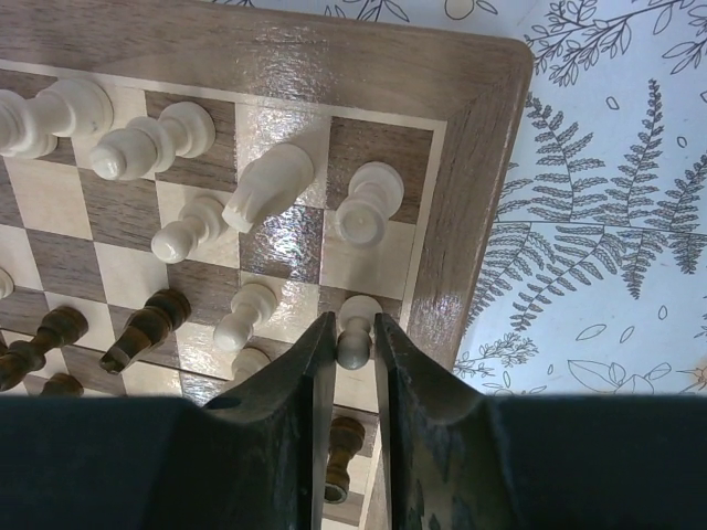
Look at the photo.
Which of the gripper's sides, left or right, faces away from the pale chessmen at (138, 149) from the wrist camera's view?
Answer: Right.
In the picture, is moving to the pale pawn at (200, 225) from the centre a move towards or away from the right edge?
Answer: Away from.
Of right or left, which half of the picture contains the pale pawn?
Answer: Left.
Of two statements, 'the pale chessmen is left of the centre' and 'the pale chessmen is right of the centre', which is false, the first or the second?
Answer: The second.
